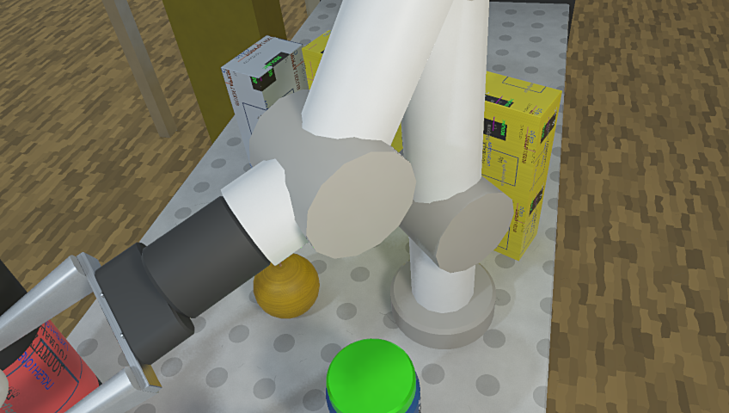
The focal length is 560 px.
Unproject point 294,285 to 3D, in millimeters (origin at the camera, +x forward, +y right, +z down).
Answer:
(589, -74, 83)

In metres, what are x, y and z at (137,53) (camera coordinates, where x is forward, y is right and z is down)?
(1.841, -0.748, -0.502)

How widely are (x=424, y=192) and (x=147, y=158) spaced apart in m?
1.745

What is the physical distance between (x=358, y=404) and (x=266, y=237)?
139 mm

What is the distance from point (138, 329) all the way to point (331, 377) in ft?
0.461

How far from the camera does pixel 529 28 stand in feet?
3.487

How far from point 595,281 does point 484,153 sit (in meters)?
0.999

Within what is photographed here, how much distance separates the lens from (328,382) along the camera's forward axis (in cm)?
41.3

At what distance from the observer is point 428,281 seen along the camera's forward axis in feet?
1.795

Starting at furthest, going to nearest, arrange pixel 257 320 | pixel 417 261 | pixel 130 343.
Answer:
pixel 257 320 → pixel 417 261 → pixel 130 343

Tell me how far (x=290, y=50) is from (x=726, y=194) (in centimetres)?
146.1

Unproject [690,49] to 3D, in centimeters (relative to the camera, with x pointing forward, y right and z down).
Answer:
(218.9, 127.6, -61.4)

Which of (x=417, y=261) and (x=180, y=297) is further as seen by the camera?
(x=417, y=261)

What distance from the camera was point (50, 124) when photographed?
222.2cm

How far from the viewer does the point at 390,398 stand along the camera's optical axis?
39.9 cm

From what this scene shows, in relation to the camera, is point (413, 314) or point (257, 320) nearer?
point (413, 314)

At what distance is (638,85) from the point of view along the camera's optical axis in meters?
2.046

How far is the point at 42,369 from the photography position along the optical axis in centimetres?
46.1

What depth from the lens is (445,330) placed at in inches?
22.11

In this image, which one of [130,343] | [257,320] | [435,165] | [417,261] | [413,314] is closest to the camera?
[130,343]

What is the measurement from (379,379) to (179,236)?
0.578 ft

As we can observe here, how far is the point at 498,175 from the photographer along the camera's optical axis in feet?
1.952
